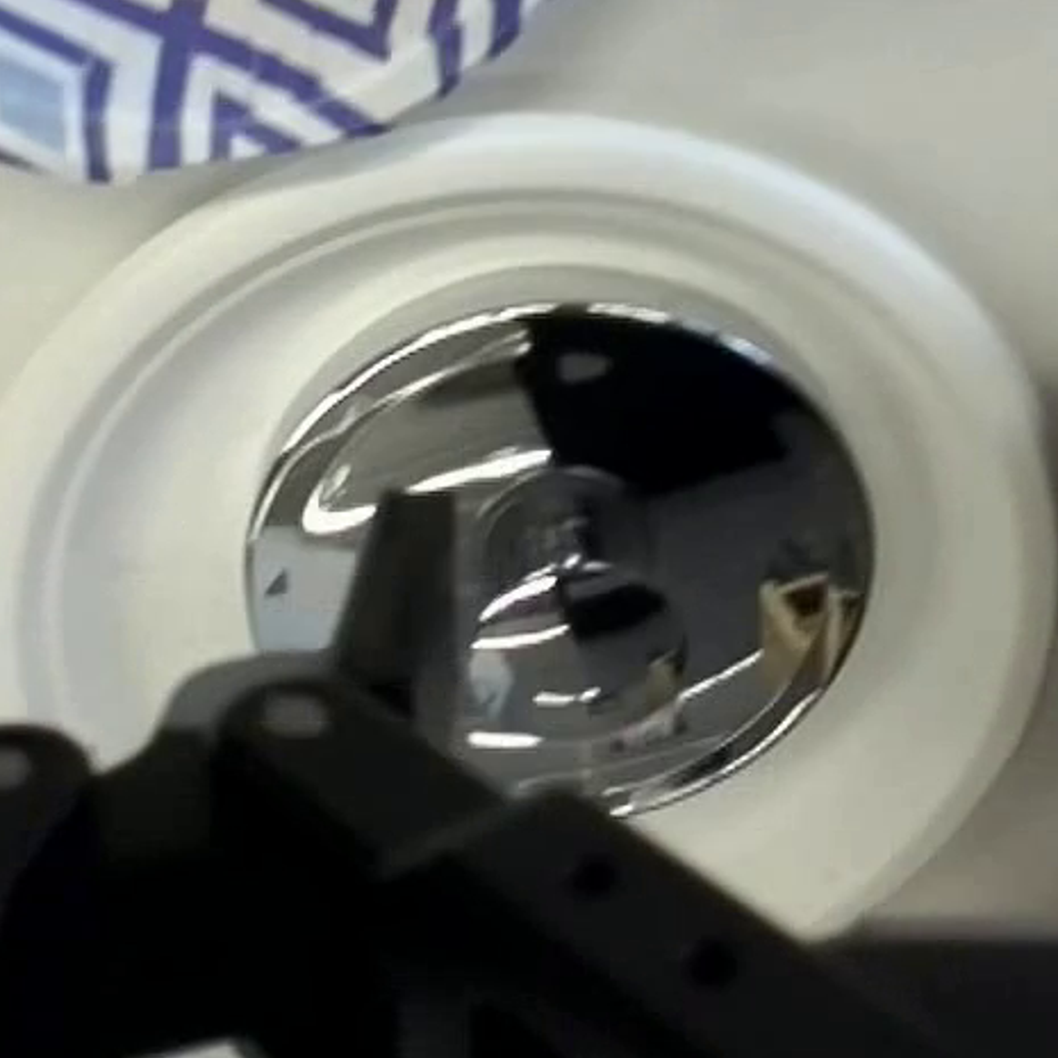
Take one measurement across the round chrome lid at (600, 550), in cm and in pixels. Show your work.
Physical span: about 12.6 cm
Endpoints: (330, 397), (830, 681)
Span in the image = sqrt((830 - 330)^2 + (681 - 397)^2) = 575 px
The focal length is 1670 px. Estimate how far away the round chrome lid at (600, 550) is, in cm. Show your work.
Distance = focal length * physical span / span in the image = 1670 * 12.6 / 575 = 36.6 cm
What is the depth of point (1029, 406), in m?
0.330
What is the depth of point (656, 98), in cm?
30.9
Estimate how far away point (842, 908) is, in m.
0.385
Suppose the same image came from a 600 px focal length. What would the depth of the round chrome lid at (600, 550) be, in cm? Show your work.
Distance = focal length * physical span / span in the image = 600 * 12.6 / 575 = 13.1 cm
